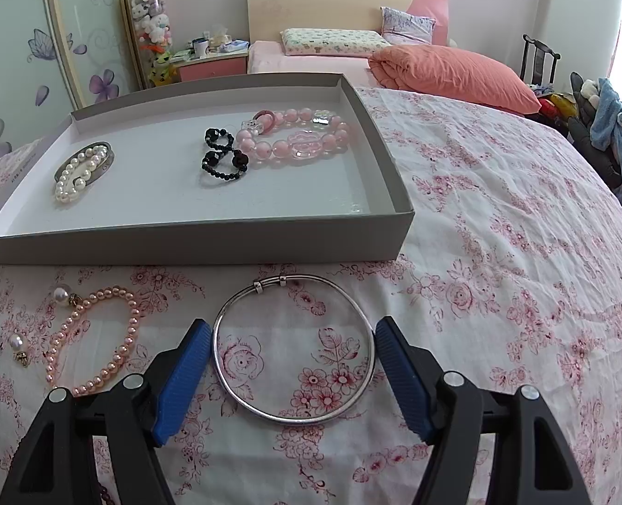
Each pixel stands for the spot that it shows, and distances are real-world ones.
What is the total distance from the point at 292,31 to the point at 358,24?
0.506m

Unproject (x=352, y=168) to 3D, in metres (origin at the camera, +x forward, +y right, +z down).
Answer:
(0.194, 0.030, -0.059)

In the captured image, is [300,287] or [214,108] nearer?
[300,287]

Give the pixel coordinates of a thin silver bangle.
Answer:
[295, 418]

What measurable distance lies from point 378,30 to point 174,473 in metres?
2.323

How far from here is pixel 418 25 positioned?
1.453m

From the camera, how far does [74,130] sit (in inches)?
9.24

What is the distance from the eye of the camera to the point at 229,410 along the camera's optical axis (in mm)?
100

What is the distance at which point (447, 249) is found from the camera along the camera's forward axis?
0.512 feet

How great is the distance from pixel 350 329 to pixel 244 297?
5.2cm

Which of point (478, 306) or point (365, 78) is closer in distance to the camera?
point (478, 306)

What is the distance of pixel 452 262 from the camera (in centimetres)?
15.0

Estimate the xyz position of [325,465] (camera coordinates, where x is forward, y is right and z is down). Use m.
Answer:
(0.089, 0.007, 0.083)

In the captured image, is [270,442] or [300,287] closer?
[270,442]

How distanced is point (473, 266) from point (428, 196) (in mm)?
60

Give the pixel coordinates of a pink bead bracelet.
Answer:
[295, 136]

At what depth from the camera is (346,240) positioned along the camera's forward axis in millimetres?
129

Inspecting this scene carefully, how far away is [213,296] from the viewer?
0.132 meters

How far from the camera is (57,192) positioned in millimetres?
168
